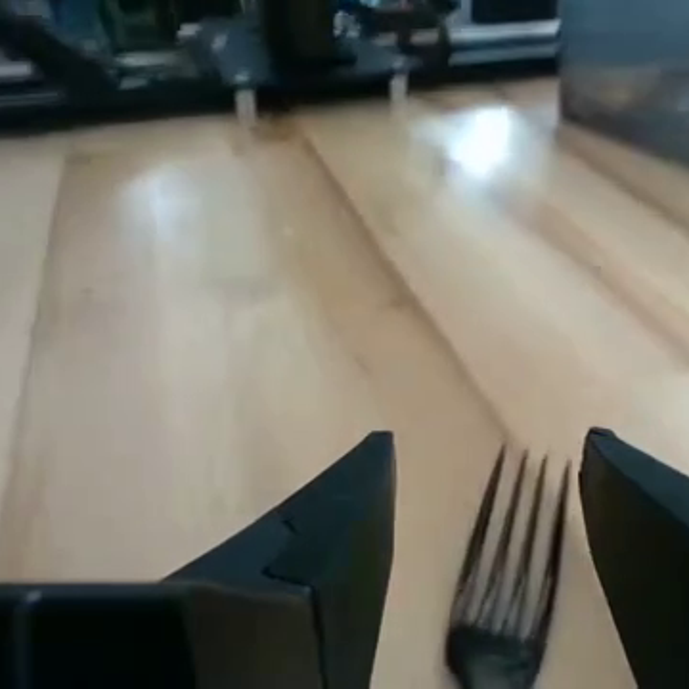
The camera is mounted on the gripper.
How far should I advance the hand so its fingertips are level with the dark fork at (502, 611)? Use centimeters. 1.4 centimeters
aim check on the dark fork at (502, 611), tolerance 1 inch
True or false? false
